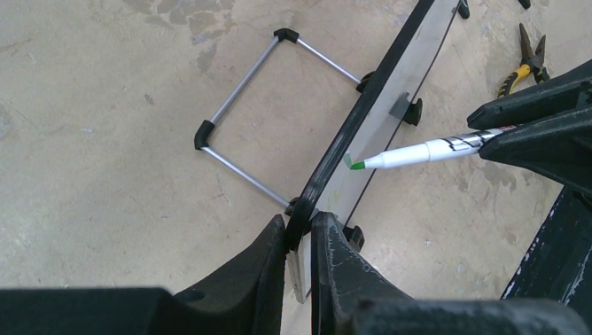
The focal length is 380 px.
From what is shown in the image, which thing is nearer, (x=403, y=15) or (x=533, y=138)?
(x=533, y=138)

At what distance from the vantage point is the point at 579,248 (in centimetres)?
40.9

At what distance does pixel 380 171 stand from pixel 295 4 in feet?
0.644

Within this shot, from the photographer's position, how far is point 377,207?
362 millimetres

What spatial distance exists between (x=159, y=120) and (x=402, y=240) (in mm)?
246

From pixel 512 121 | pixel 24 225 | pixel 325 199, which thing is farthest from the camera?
pixel 24 225

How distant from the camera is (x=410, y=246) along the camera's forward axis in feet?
1.183

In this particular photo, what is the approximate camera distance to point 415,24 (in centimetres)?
15.0

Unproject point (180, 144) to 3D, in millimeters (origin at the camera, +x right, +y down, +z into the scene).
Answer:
(-97, -19, 329)

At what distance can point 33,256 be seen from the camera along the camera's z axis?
28.3 cm

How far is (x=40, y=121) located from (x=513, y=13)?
557mm

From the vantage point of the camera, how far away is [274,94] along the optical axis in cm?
36.5

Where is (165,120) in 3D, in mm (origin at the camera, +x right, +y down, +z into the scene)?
(-110, -41, 331)

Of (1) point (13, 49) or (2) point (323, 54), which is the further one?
(2) point (323, 54)

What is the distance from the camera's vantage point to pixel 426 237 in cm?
36.8

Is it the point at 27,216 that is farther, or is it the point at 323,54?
the point at 323,54

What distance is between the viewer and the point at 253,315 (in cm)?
6.2

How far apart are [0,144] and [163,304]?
33.2cm

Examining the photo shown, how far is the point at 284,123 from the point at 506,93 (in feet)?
0.904

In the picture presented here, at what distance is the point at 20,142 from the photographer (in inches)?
11.78

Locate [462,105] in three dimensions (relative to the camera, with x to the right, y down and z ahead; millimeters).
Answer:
(192, -71, 423)

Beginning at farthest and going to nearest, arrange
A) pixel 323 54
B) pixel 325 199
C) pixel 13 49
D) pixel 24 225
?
pixel 323 54
pixel 13 49
pixel 24 225
pixel 325 199

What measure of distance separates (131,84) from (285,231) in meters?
0.264
